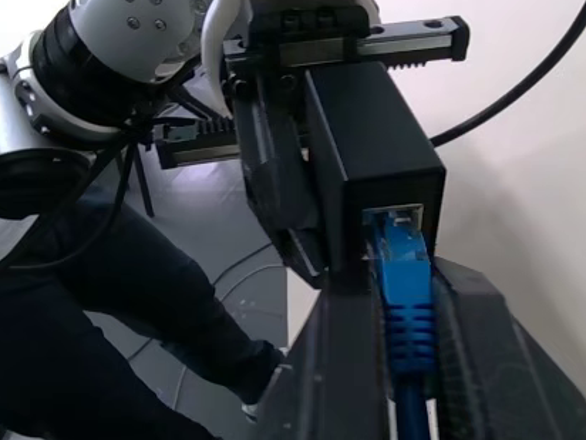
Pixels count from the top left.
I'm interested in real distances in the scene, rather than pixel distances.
(1) Compute the norm of the vector from the point at [30, 94] to the point at [458, 353].
Solution: Around 10.8 inches.
(2) Need depth of the point at [336, 34] from the camera.
Solution: Around 6.0 inches.
(3) distance from camera to the point at [46, 175]?
Solution: Around 11.8 inches.
